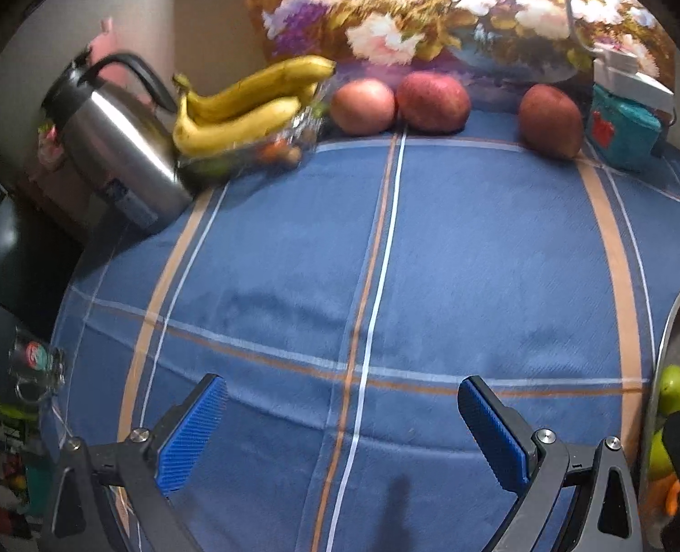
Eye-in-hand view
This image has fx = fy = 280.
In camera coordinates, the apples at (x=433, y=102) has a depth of 224 mm.
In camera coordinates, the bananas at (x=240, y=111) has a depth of 272 mm.
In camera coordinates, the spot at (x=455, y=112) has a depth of 225 mm.
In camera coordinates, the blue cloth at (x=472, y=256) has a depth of 185 mm.
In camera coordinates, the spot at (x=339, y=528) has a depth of 120 mm.
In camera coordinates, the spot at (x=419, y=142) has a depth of 255 mm.
